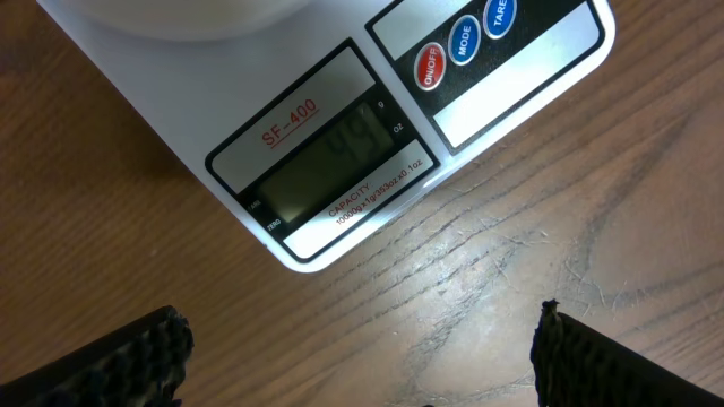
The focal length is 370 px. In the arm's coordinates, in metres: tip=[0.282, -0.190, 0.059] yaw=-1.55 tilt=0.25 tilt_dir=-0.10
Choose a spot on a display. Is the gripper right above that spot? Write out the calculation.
Display: pixel (337, 158)
Going straight down, the gripper lands at: (357, 246)
Error right in the picture ≈ -0.008 m
Error up in the picture ≈ 0.040 m
Picture right, in the arm's axes = (cos(yaw), sin(yaw)) = (cos(-1.55), sin(-1.55)) = (0.021, -1.000)
Picture up, in the arm's axes = (-sin(yaw), cos(yaw)) = (1.000, 0.021)
Move = error right × picture right + error up × picture up = -0.008 × (0.021, -1.000) + 0.040 × (1.000, 0.021) = (0.040, 0.009) m
Goal = tip + move = (0.282, -0.190) + (0.040, 0.009) = (0.322, -0.181) m
Distance to move = √(0.040² + 0.009²) = 0.041 m
Lined up (within 0.02 m)? 0.041 ≥ 0.02, so no
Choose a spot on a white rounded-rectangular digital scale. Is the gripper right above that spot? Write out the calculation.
White rounded-rectangular digital scale: pixel (322, 114)
Going straight down, the gripper lands at: (357, 246)
Error right in the picture ≈ -0.013 m
Error up in the picture ≈ 0.056 m
Picture right, in the arm's axes = (cos(yaw), sin(yaw)) = (cos(-1.55), sin(-1.55)) = (0.021, -1.000)
Picture up, in the arm's axes = (-sin(yaw), cos(yaw)) = (1.000, 0.021)
Move = error right × picture right + error up × picture up = -0.013 × (0.021, -1.000) + 0.056 × (1.000, 0.021) = (0.056, 0.014) m
Goal = tip + move = (0.282, -0.190) + (0.056, 0.014) = (0.338, -0.176) m
Distance to move = √(0.056² + 0.014²) = 0.058 m
Lined up (within 0.02 m)? 0.058 ≥ 0.02, so no
